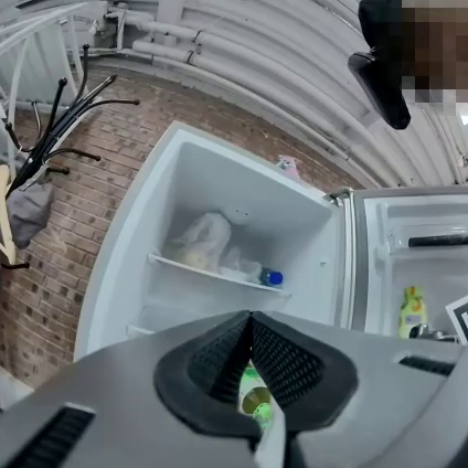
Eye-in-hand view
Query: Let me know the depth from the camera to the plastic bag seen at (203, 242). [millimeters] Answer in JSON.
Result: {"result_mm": 518}
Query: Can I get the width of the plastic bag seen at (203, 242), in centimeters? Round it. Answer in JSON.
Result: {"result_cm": 14}
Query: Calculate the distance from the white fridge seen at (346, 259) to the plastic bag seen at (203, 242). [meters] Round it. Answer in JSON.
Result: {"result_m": 0.41}
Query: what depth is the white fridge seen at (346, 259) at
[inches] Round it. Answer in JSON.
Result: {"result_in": 14}
